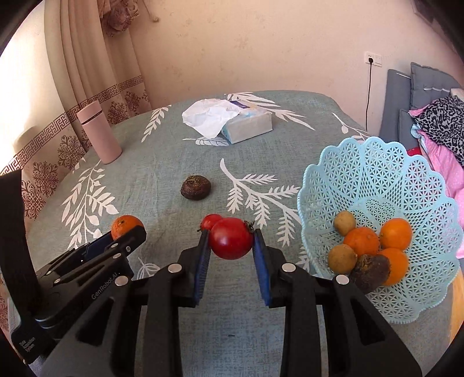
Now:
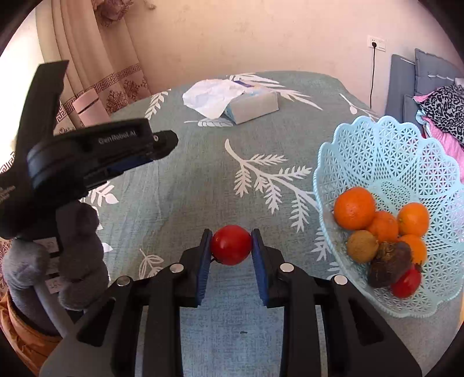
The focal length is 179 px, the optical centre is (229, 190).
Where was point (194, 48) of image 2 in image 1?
[194, 63]
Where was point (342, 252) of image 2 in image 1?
[323, 264]
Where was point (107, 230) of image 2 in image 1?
hidden
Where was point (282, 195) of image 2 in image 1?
[271, 213]
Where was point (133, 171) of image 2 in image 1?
[133, 185]
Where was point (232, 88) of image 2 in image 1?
[229, 109]
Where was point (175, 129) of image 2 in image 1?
[173, 146]
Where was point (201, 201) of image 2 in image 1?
[196, 216]
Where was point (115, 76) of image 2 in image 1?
[117, 88]
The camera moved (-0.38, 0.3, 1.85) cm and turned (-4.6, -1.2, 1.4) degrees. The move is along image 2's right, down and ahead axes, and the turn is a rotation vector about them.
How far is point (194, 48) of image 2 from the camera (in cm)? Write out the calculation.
In image 1: (194, 63)
Lens distortion: too large to triangulate
Depth ≈ 75.5 cm
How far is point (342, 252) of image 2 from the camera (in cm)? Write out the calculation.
In image 1: (323, 264)
Lens distortion: too large to triangulate
Depth ≈ 10.1 cm
